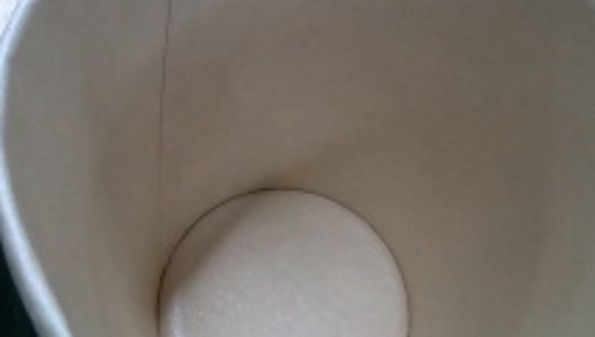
**Question:** please estimate depth for the spot at pixel (413, 186)
[centimetres]
**Answer:** 13.8 centimetres

**Question:** Would you say the spot at pixel (428, 237) sits under 26 centimetres away from the camera?
**Answer:** yes

**Question:** camera to the spot at pixel (214, 287) distance pls
[centimetres]
**Answer:** 15.3 centimetres

